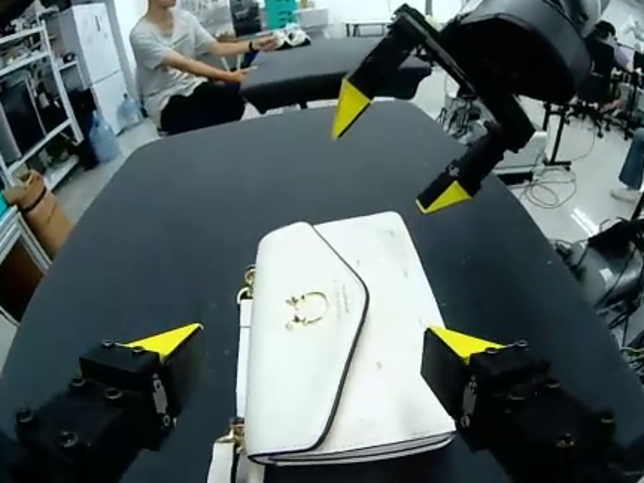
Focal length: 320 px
The camera sees the spot at pixel (182,234) at a depth of 38.1 centimetres.
Along the camera's viewing axis, the spot at pixel (453,230) is 33.5 centimetres out.
Of the spot at pixel (529,209) and the spot at pixel (403,188), the shallower in depth is the spot at pixel (403,188).
From the lens, the spot at pixel (316,289) is about 22.1 centimetres away.
Seen from the camera, the spot at pixel (345,212) lies at a depth of 38.1 centimetres.
The range from the camera to the spot at pixel (406,453) is 17.3 centimetres.
